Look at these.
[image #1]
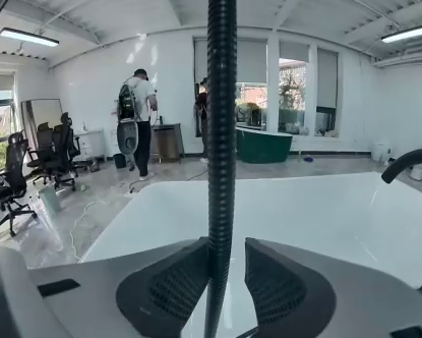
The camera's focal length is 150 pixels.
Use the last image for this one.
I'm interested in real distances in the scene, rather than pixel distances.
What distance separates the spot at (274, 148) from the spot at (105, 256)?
2.69 m.
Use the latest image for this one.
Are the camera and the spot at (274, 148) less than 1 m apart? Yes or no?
No.
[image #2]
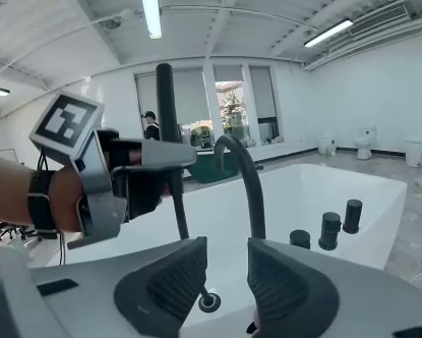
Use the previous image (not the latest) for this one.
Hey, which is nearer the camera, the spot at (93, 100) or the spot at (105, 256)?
The spot at (105, 256).
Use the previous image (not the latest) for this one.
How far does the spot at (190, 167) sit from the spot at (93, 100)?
2.78 m.
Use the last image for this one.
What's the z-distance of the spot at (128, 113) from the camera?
2.98 m.
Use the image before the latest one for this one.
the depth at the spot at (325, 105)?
2.90 m.
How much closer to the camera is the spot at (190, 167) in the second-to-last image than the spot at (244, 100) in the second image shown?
0.83 m.
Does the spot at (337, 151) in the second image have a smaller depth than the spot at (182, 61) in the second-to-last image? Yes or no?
No.
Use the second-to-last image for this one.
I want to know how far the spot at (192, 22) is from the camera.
2.23 m.
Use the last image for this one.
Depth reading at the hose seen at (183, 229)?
0.22 m.
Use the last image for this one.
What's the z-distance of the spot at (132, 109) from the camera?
2.98 m.
